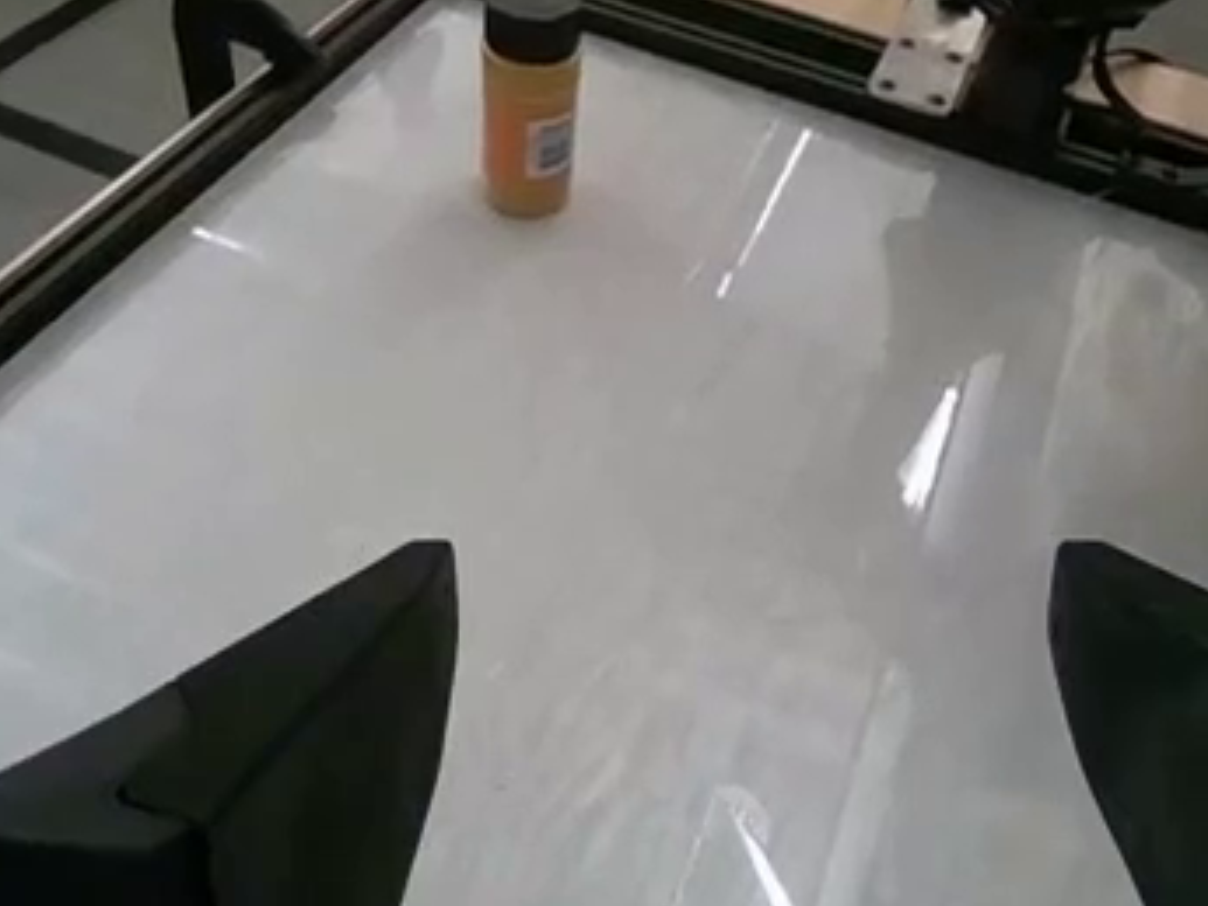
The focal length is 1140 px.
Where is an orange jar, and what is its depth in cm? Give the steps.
Position in the image: (533, 5)
Endpoints: (484, 94), (575, 94)
Size in the image = 575 - 484 = 91 px
Actual size ≈ 4.3 cm
Distance = focal length * actual size / size in the image = 1140 * 4.3 / 91 = 53.9 cm
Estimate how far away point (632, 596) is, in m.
0.439
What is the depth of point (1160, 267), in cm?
61.8
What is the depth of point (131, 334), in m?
0.499
